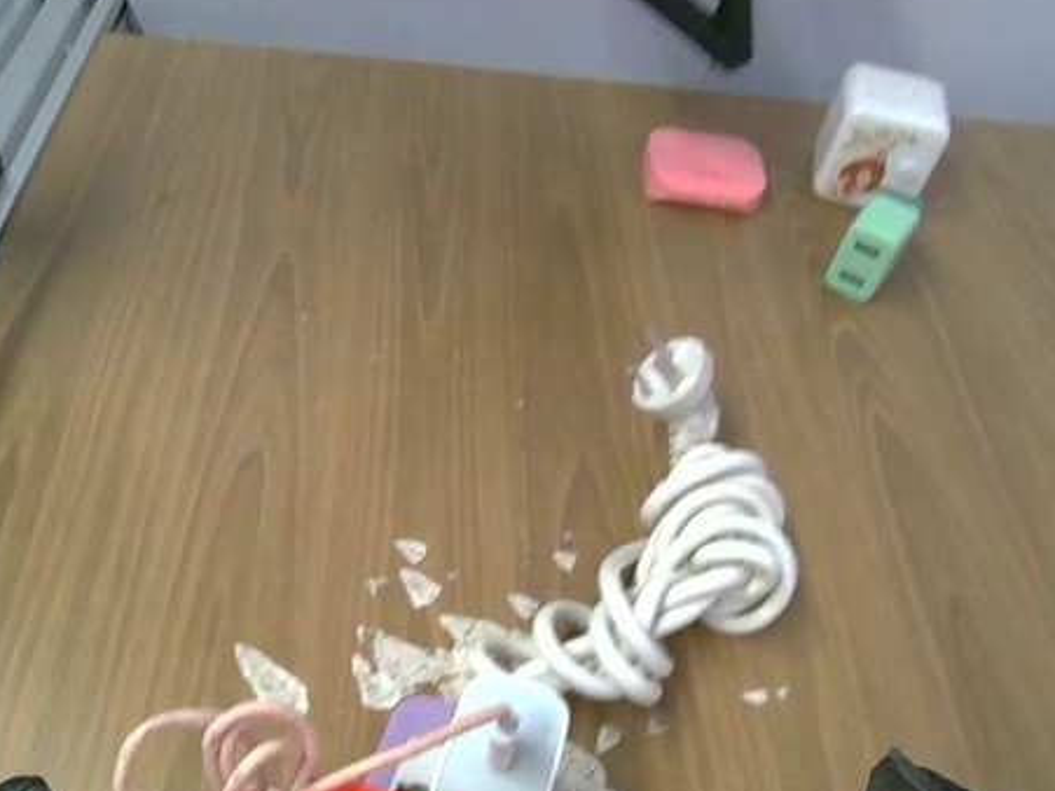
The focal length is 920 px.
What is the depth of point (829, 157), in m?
0.506
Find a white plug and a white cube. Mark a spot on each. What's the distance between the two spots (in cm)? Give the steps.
White plug: at (497, 771), depth ~ 21.6 cm
White cube: at (887, 127), depth ~ 48.4 cm
Gap across the image ~ 34.3 cm
Depth gap = 48.4 - 21.6 = 26.8 cm
Distance = sqrt(gap across the image**2 + depth gap**2) = sqrt(34.3**2 + 26.8**2) = 43.5 cm
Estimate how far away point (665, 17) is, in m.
0.434
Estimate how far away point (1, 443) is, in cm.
35.4
